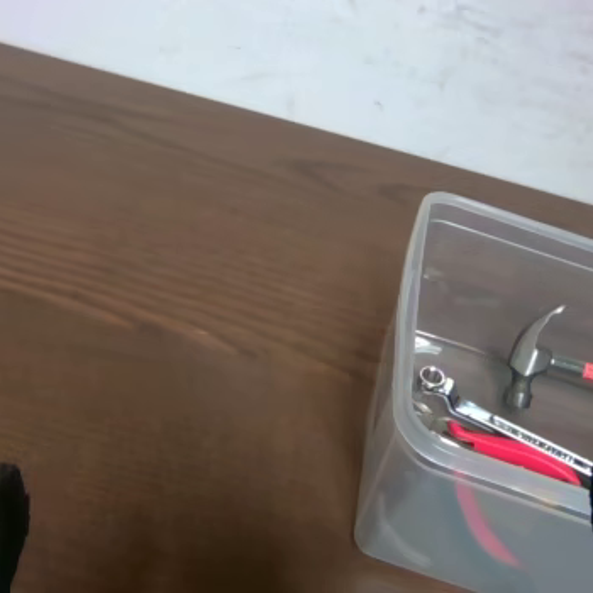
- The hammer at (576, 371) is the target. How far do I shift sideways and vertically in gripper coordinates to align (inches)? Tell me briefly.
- You'd move 6.3 in to the right and 5.0 in down.
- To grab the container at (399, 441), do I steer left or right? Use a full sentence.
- To grasp the container at (399, 441), the jaws have to slide right.
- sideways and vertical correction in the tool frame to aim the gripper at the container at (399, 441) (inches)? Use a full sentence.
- Move the gripper 1.0 in to the right and 2.2 in down.
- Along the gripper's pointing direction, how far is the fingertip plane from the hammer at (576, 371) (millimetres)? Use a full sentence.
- Along the tool axis, the hammer at (576, 371) sits beyond the tool tip by 219 mm.
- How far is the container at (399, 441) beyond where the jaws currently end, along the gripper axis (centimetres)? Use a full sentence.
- Counting only the direction the gripper points, the container at (399, 441) is ahead of the jaw tips by 7.5 cm.
